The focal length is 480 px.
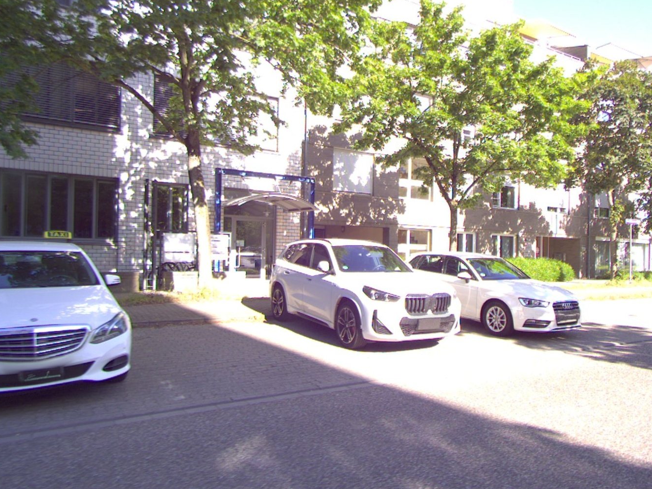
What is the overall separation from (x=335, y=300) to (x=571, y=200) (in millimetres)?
25224

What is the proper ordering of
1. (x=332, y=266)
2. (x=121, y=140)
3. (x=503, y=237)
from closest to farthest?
(x=332, y=266) → (x=121, y=140) → (x=503, y=237)

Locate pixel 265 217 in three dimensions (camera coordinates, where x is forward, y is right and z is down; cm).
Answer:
(2099, -263, -114)

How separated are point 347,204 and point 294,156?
2997mm

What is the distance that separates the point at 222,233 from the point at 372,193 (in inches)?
321

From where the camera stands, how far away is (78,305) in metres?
4.87

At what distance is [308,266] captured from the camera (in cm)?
859

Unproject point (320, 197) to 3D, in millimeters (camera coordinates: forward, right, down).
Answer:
(19537, -199, -1834)

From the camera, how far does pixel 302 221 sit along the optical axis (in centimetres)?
1894

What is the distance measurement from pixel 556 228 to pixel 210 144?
20.1 m

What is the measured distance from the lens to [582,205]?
28.6 metres

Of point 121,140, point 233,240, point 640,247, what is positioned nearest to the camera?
point 121,140

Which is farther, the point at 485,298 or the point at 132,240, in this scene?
the point at 132,240

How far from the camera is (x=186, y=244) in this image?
14.2 metres

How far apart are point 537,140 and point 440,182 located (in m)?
5.47

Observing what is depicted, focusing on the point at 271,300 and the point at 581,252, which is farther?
the point at 581,252

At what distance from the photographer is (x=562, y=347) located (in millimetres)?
7582

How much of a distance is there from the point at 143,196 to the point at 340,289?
8.34 meters

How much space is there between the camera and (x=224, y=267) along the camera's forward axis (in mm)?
14418

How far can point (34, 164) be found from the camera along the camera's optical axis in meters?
14.7

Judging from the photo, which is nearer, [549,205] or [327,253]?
[327,253]

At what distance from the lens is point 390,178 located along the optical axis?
21.4 meters

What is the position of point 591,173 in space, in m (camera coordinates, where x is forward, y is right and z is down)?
(23.43, 13.03, -3.36)
